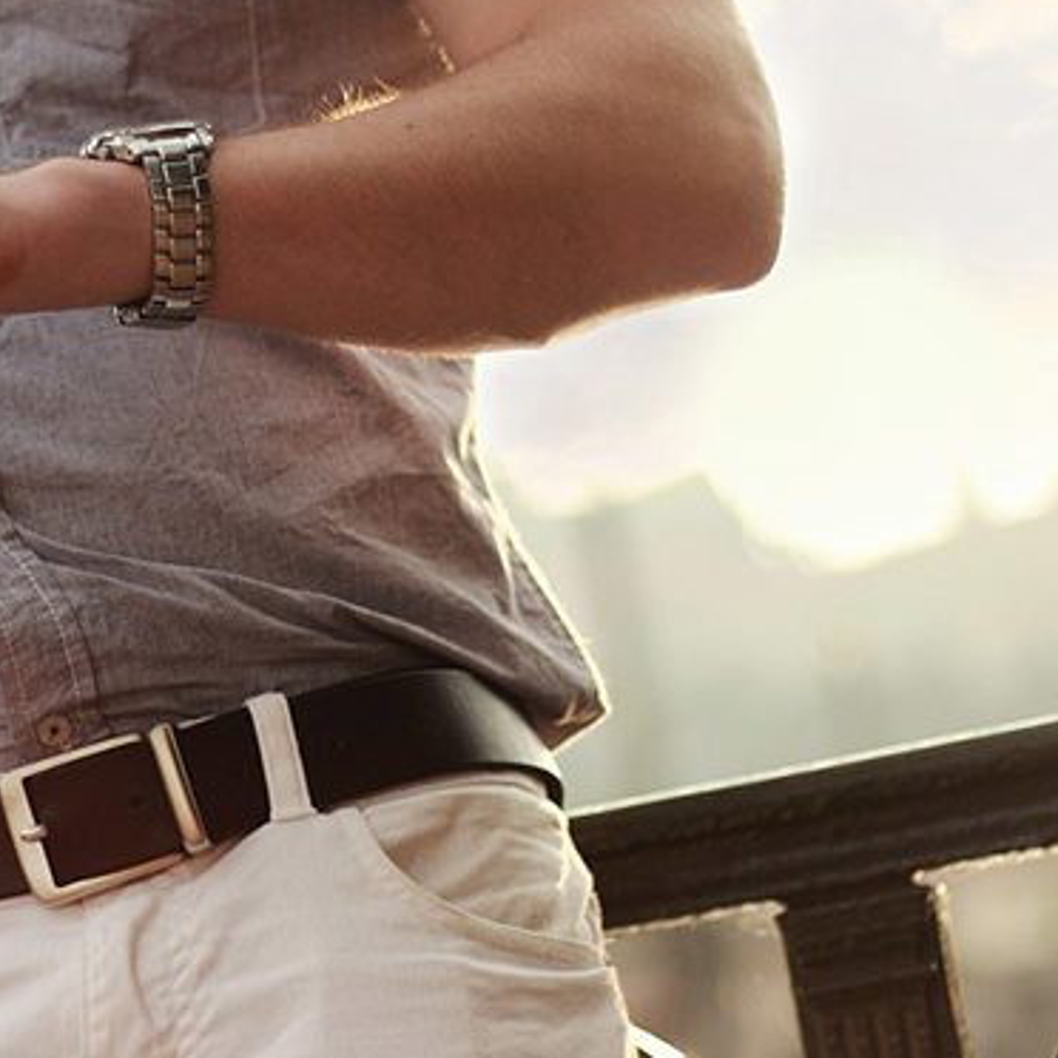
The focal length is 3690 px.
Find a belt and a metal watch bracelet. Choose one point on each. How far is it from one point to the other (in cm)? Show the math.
Belt: pixel (106, 814), depth ≈ 125.5 cm
Metal watch bracelet: pixel (172, 214), depth ≈ 118.3 cm
Gap across the image ≈ 20.1 cm
Depth gap = 125.5 − 118.3 = 7.2 cm
Straight-line distance = √(gap across the image² + depth gap²) = √(20.1² + 7.2²) = 21.4 cm
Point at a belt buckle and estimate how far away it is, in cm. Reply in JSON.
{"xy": [112, 880], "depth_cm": 125.6}
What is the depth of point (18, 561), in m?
1.296
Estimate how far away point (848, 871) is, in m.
1.539
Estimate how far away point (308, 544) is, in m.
1.301
